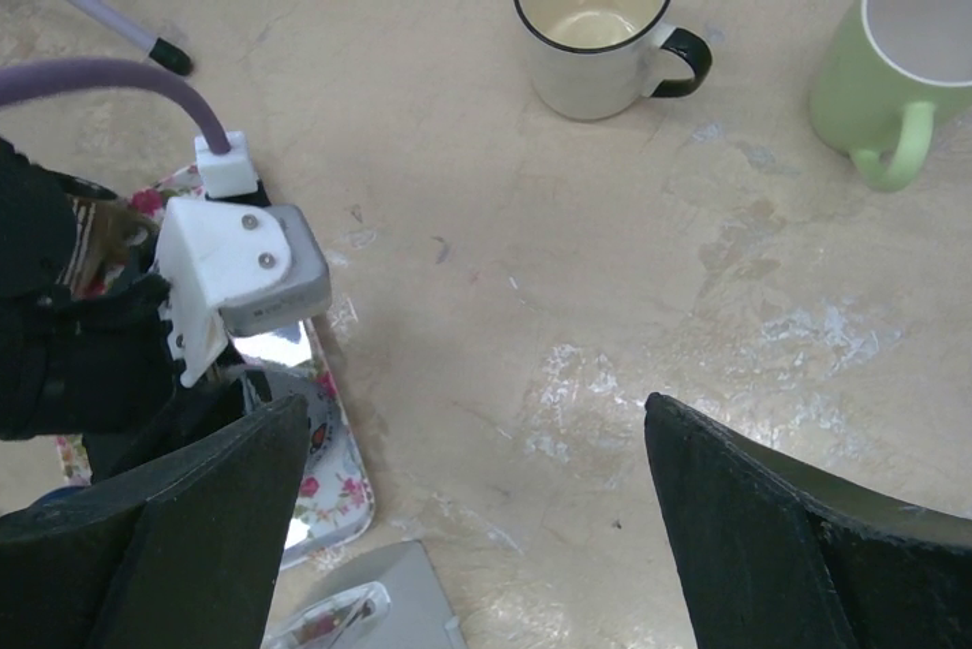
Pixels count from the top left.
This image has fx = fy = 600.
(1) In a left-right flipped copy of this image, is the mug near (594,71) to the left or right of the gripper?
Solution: left
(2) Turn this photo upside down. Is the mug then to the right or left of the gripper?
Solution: left
